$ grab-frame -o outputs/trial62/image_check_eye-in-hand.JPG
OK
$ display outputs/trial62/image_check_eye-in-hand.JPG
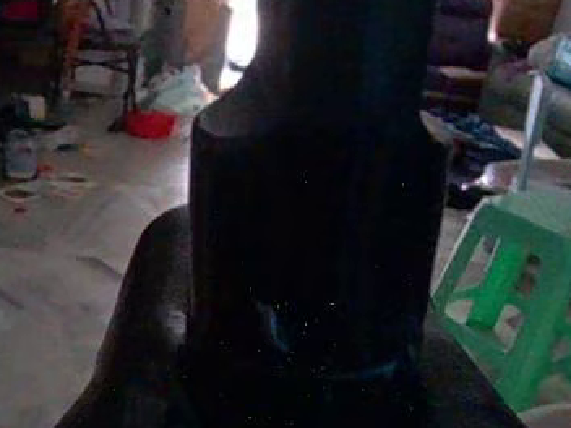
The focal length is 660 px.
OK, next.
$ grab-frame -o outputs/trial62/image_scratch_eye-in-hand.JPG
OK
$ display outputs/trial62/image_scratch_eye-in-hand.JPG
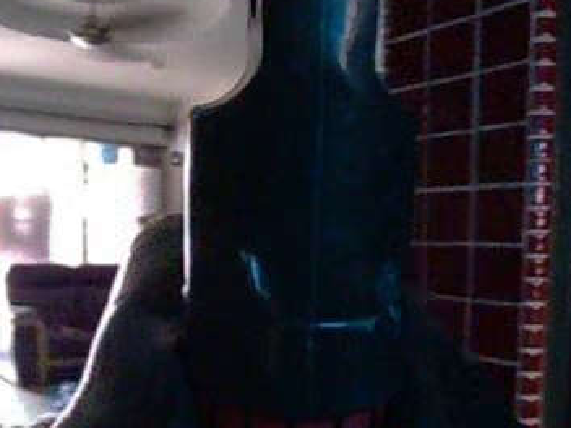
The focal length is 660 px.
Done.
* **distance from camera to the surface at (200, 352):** 6.1 cm.
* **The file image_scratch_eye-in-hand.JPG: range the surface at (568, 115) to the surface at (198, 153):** 61.1 cm.
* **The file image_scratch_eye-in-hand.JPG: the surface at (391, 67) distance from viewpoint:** 71.6 cm.
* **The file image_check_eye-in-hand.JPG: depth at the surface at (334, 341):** 6.0 cm.
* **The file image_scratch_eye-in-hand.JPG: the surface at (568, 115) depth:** 61.3 cm.
